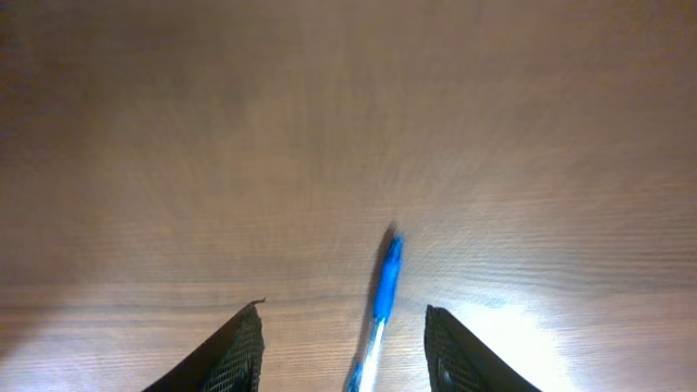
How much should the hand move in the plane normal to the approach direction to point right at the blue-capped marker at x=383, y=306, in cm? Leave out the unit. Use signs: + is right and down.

(2.4, 8.4)

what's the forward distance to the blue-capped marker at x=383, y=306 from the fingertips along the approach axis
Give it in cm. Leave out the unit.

10.1

